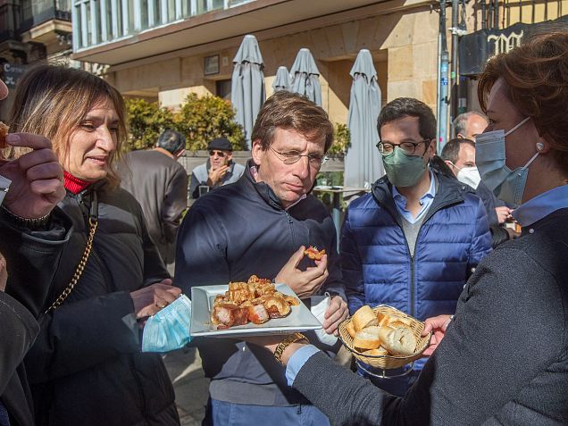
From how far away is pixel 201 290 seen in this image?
6.11 ft

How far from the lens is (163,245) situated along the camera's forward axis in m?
5.14

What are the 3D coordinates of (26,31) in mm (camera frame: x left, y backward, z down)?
(10218, -19158, -7198)

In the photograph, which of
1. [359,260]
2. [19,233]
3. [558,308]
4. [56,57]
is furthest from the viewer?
[56,57]

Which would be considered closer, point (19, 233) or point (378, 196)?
point (19, 233)

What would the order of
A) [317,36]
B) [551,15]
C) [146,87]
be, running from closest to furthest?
[551,15]
[317,36]
[146,87]

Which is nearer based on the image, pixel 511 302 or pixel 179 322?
pixel 511 302

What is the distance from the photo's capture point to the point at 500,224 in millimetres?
4336

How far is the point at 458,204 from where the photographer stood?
109 inches

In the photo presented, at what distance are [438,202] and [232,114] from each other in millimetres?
7484

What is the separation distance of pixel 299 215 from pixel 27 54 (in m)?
21.6

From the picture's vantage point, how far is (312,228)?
242 cm

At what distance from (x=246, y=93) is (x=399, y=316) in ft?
23.2

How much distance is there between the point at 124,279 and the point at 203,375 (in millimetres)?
2764

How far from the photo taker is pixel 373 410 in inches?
55.4

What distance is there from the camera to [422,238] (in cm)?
268

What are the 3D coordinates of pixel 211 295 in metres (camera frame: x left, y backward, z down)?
(0.29, -1.88, 0.32)

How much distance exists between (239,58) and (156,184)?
4636 millimetres

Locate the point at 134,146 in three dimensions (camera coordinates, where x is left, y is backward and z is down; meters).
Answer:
(3.10, -9.93, -1.39)

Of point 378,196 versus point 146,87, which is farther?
point 146,87

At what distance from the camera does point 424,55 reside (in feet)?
31.2

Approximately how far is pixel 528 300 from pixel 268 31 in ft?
39.6

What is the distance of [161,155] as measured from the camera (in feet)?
16.5
